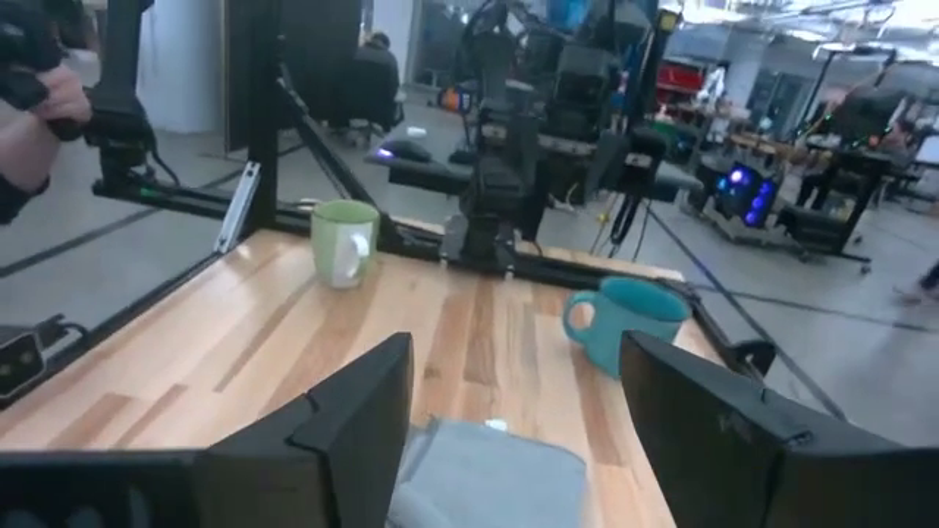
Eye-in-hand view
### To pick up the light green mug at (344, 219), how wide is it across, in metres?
Roughly 0.083m.

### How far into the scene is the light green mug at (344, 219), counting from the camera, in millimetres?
Roughly 652mm.

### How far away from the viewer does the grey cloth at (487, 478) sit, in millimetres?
Roughly 390mm.

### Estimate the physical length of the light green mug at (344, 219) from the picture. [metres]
Roughly 0.120m.

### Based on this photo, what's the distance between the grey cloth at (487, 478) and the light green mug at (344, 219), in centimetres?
Roughly 40.1cm.

